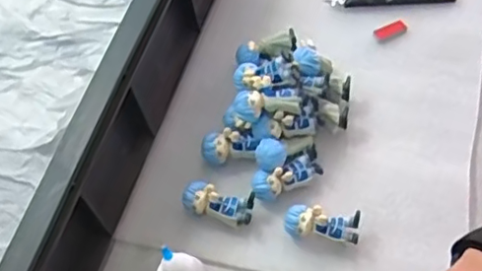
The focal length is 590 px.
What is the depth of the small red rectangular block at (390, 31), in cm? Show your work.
Opposite edges: (374, 37), (407, 25)
Actual span ≈ 3.7 cm
Apparent span = √((407 − 374)² + (37 − 25)²) = 35 px
Distance = focal length × actual span / apparent span = 590 × 3.7 / 35 = 62.4 cm
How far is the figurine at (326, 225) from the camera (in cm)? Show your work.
Opposite edges: (283, 219), (359, 228)
Actual span ≈ 6.5 cm
Apparent span = √((359 − 283)² + (228 − 219)²) = 77 px
Distance = focal length × actual span / apparent span = 590 × 6.5 / 77 = 49.8 cm
